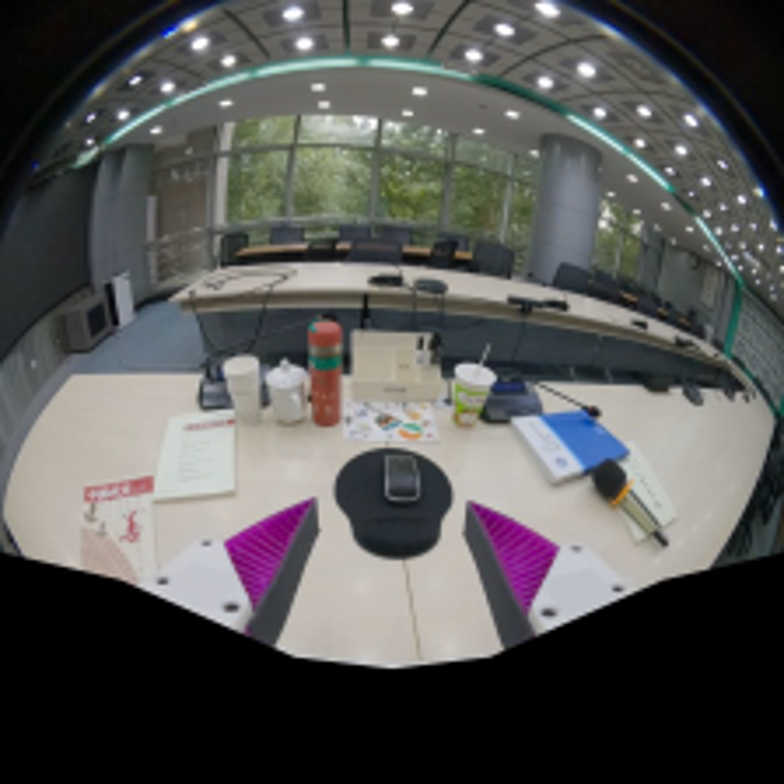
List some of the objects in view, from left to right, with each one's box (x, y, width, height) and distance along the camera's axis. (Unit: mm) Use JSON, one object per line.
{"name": "white paper document", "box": [154, 410, 80, 90], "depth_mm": 531}
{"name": "white paper cup", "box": [224, 354, 35, 45], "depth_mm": 561}
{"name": "white paper cup", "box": [231, 388, 31, 39], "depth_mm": 604}
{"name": "white ceramic teapot", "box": [266, 357, 42, 67], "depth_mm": 598}
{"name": "red thermos bottle", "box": [308, 322, 35, 105], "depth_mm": 555}
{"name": "black mouse pad", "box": [336, 448, 116, 112], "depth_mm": 444}
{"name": "colorful sticker sheet", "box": [343, 402, 95, 42], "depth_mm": 685}
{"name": "green and white cup", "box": [452, 364, 45, 63], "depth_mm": 621}
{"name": "blue and white book", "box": [511, 410, 119, 73], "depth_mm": 636}
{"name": "black microphone", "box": [592, 458, 76, 88], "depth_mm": 487}

